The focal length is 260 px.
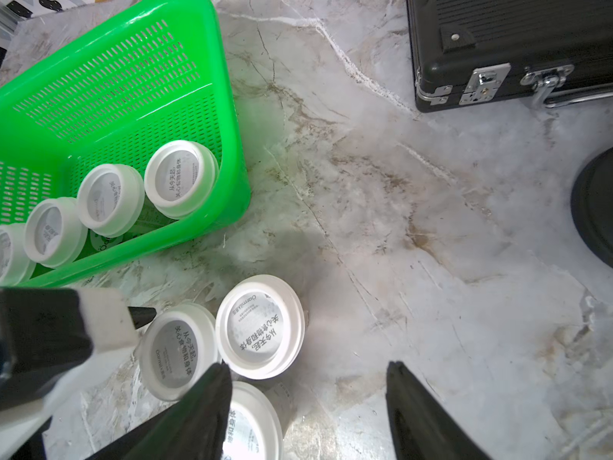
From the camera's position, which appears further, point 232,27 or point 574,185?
point 232,27

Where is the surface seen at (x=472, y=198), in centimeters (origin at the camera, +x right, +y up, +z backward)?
(15.7, 2.8, -24.3)

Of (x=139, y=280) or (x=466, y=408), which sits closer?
(x=466, y=408)

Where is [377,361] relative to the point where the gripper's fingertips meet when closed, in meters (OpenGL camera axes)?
(0.064, -0.062, -0.142)

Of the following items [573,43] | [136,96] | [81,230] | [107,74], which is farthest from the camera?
[136,96]

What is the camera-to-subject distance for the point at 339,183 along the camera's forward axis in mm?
283

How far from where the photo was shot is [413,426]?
73mm

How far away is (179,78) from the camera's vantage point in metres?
0.35

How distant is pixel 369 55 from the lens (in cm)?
30.6

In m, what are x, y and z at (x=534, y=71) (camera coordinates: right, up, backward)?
(0.187, 0.121, -0.208)

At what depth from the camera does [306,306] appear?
0.27m

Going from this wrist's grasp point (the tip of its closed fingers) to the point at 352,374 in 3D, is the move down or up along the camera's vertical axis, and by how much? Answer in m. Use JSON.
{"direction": "down", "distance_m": 0.075}

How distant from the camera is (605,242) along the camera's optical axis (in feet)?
0.65

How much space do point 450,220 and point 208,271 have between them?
265 mm

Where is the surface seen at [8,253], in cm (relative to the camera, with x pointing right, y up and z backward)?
(-34.1, -2.5, -29.7)

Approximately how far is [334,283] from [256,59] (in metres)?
0.30

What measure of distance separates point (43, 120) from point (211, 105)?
0.781 feet

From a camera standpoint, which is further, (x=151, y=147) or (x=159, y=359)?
(x=151, y=147)

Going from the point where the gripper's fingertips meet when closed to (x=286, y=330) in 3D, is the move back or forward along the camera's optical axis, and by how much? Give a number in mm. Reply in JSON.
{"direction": "forward", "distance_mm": 94}

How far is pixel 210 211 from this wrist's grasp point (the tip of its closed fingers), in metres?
0.15

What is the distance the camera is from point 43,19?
53.3 cm

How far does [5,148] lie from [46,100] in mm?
88

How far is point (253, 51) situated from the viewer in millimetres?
357

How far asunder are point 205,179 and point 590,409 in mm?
349

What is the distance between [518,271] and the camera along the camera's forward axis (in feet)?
0.72

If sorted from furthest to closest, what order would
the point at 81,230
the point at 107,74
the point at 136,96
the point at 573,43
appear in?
the point at 136,96 → the point at 107,74 → the point at 81,230 → the point at 573,43

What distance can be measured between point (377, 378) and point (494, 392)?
9.2 cm
